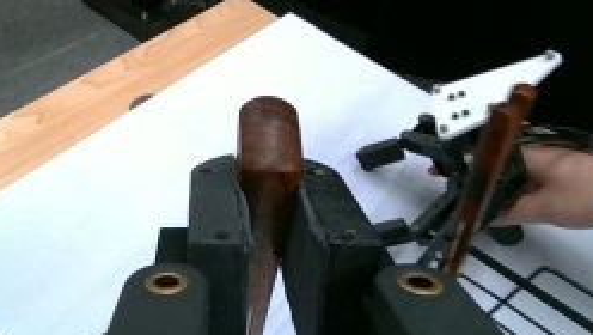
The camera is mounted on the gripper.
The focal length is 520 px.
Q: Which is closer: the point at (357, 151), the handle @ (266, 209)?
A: the handle @ (266, 209)
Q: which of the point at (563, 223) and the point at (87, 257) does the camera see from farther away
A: the point at (563, 223)
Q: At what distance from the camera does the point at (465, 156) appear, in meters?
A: about 0.432 meters
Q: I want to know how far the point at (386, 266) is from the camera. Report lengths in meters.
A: about 0.081 meters
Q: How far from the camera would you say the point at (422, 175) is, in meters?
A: about 0.518 meters
